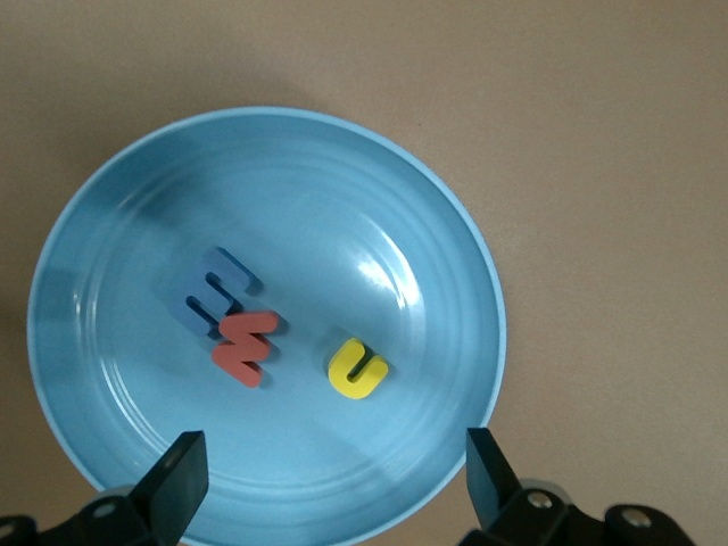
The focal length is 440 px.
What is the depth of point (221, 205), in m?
0.19
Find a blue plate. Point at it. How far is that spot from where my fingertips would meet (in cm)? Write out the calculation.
Where the fingertips would meet: pixel (337, 435), depth ≈ 16.4 cm
Blue plate: pixel (362, 249), depth ≈ 19.8 cm
Forward = object depth − fingertip depth = 19.8 − 16.4 = 3.4 cm
Right of the fingertips ≈ 0.9 cm
Down from the fingertips ≈ -7.1 cm
Total distance = √(forward² + right² + down²) = √(3.4² + 0.9² + (-7.1)²) = 7.9 cm
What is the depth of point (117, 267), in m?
0.19
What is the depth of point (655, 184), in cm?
20.7
